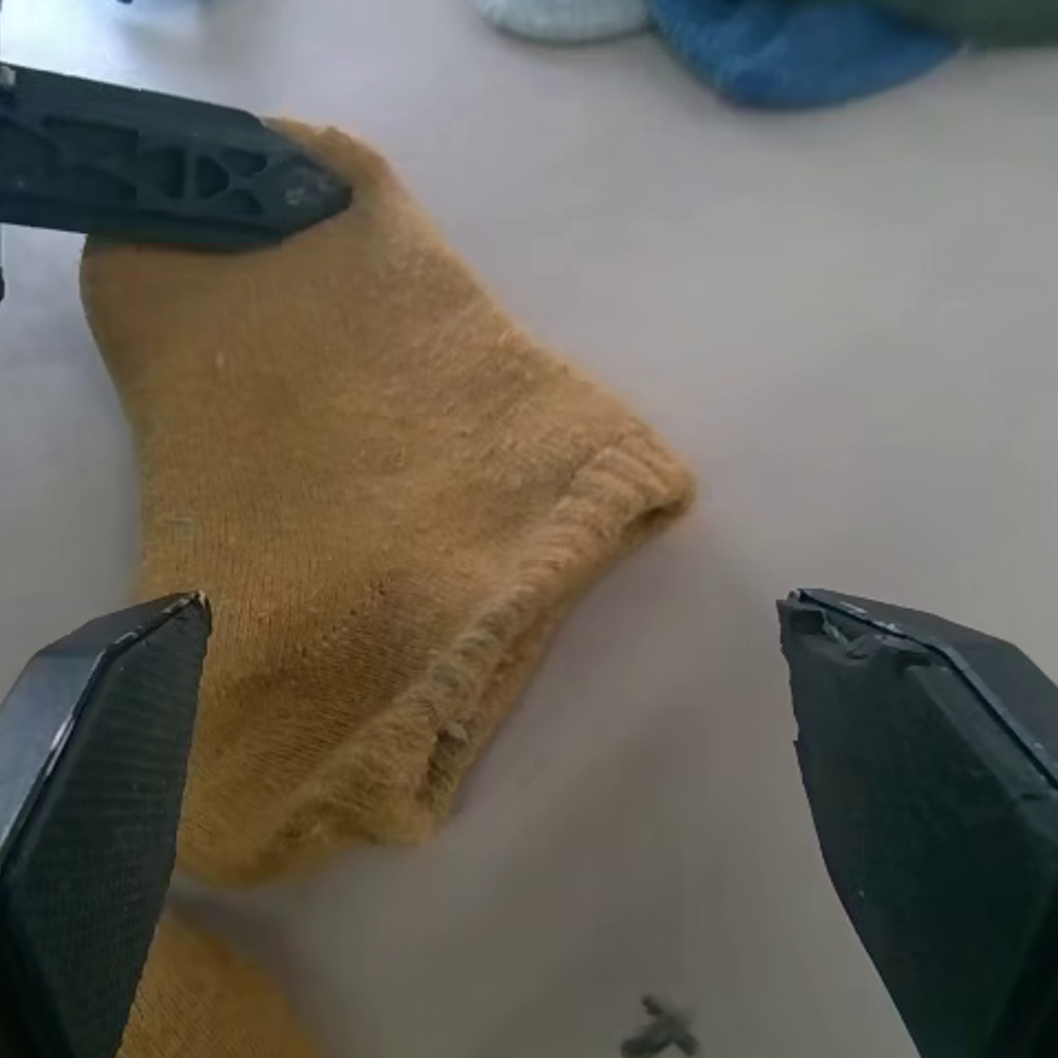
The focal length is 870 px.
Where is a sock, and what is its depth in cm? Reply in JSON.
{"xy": [768, 54], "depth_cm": 19.3}
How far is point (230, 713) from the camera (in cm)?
12.8
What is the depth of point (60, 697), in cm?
7.1
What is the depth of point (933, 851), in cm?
7.0
